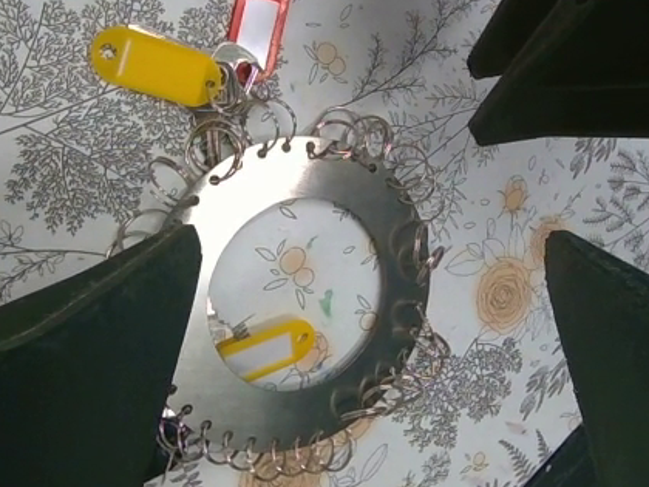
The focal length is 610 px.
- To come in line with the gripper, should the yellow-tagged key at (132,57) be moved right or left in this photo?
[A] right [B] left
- A
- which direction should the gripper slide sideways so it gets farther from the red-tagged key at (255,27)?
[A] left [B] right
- B
